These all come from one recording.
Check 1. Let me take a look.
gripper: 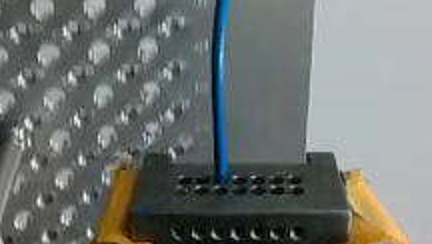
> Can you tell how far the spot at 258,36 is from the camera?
0.258 m
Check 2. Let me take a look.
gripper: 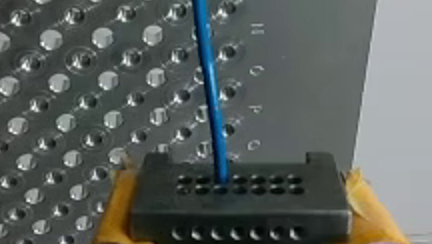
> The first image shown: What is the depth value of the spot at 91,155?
0.269 m
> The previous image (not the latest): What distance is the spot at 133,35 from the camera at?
0.249 m
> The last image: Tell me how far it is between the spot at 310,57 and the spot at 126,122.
0.085 m
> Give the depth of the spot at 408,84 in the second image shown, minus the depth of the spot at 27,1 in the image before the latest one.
0.789 m
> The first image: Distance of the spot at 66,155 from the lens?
0.267 m
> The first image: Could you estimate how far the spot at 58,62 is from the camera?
0.249 m
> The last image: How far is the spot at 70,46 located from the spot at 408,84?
0.875 m
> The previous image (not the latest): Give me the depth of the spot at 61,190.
0.275 m
